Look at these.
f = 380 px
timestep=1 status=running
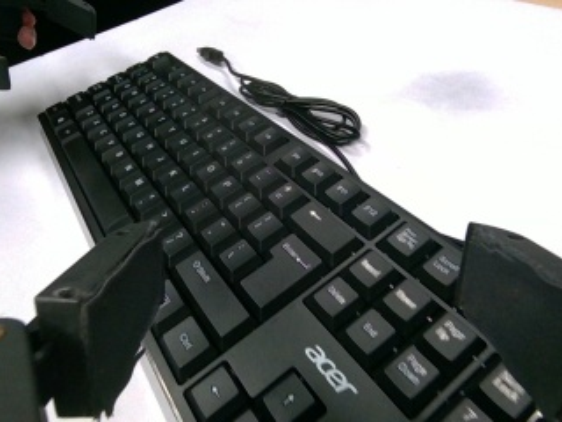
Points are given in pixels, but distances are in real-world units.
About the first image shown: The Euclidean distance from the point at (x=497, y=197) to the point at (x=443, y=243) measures 5.9 cm.
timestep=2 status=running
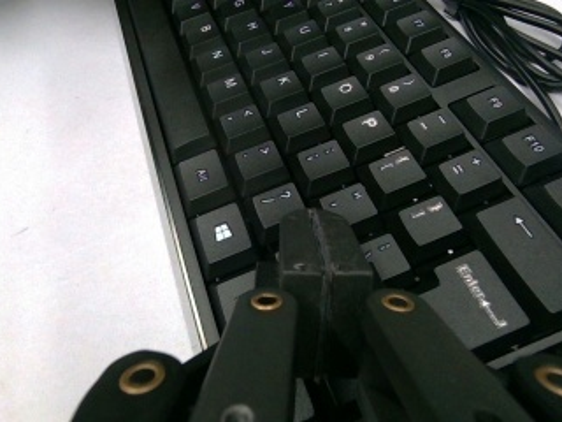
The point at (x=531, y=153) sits 11.7 cm from the camera.
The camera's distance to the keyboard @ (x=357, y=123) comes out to 13.1 cm.
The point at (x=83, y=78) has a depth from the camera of 19.1 cm.
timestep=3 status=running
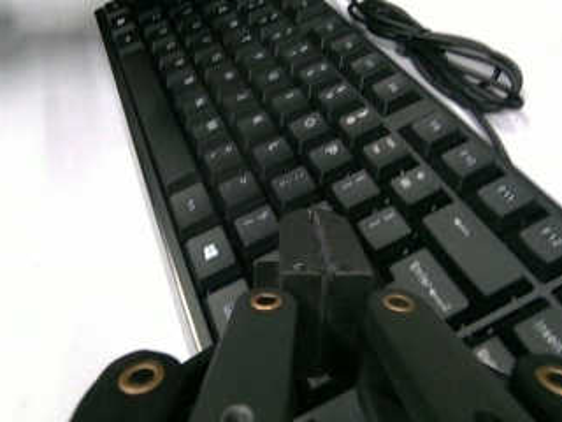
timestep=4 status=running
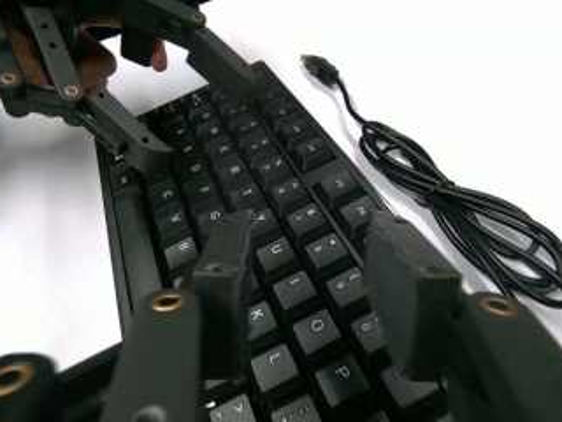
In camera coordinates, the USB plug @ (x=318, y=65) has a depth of 26.5 cm.
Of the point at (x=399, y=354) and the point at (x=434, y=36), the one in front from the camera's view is the point at (x=399, y=354).
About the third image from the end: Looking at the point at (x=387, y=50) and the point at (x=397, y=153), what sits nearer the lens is the point at (x=397, y=153).
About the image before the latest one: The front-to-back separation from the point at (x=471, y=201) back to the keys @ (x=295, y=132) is 2.8 cm.
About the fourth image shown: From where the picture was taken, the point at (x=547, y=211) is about 17.6 cm away.
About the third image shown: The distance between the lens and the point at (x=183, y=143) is 17.2 cm.
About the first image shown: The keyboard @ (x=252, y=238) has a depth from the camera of 18.3 cm.
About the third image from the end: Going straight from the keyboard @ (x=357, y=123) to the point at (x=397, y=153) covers 1.8 cm.
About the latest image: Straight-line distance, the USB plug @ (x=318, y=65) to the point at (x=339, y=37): 5.6 cm.
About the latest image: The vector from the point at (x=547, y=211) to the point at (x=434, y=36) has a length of 16.5 cm.
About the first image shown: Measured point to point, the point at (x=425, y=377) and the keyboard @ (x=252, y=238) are 9.3 cm apart.
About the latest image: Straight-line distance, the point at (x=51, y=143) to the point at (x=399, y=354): 29.9 cm.
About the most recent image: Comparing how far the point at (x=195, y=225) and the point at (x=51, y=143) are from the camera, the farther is the point at (x=51, y=143).
